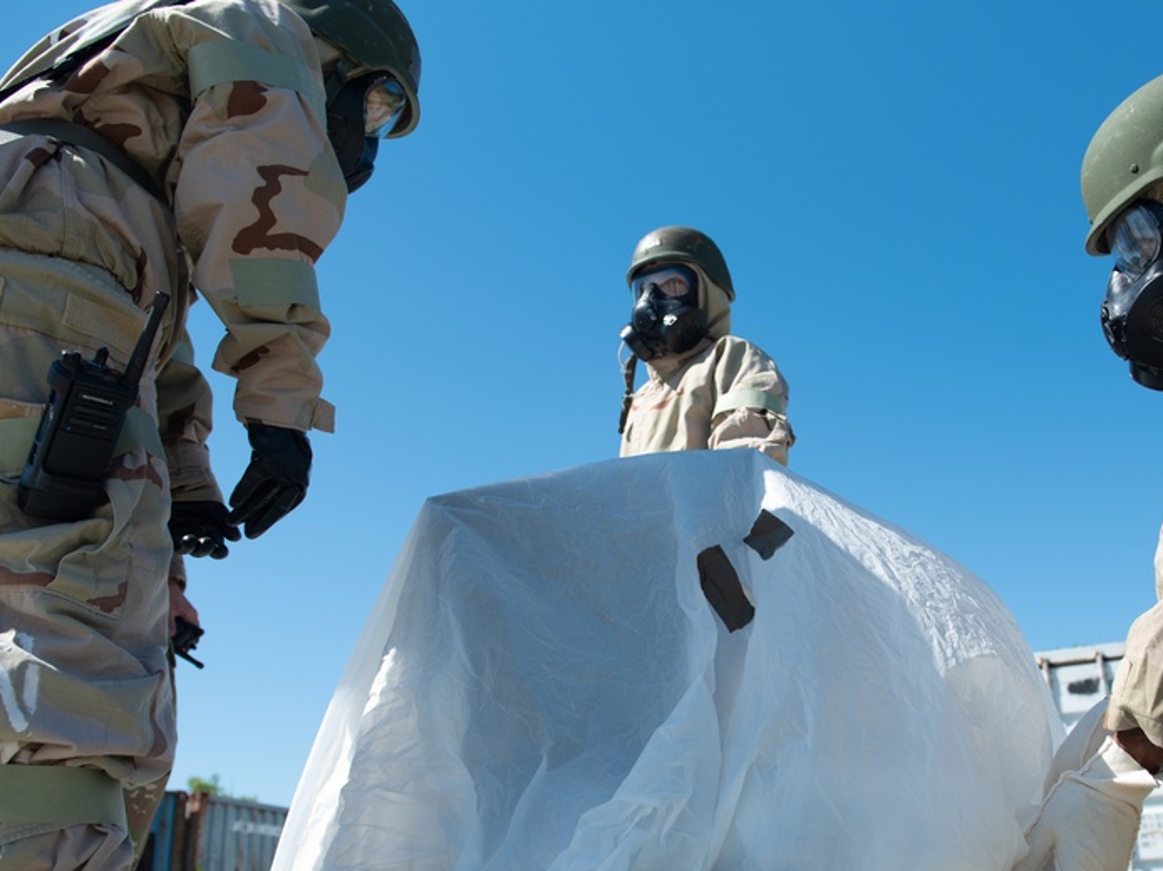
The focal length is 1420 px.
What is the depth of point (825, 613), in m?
1.84
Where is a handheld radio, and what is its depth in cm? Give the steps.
Pixel: (82, 427)
Edge pixels: (39, 516), (156, 292)
Apparent size = √((156 − 39)² + (516 − 292)²) = 253 px
Actual size ≈ 27.8 cm
Distance from the camera = focal length × actual size ÷ apparent size = 1420 × 27.8 ÷ 253 = 156.0 cm
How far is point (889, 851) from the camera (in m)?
1.65
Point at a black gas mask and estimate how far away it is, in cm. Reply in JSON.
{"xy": [1162, 302], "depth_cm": 186.4}
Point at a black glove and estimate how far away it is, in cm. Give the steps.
Pixel: (272, 478)
Edge pixels: (248, 538), (290, 427)
Apparent size = √((290 − 248)² + (538 − 427)²) = 119 px
Actual size ≈ 15.2 cm
Distance from the camera = focal length × actual size ÷ apparent size = 1420 × 15.2 ÷ 119 = 181.4 cm
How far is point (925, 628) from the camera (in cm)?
189.9
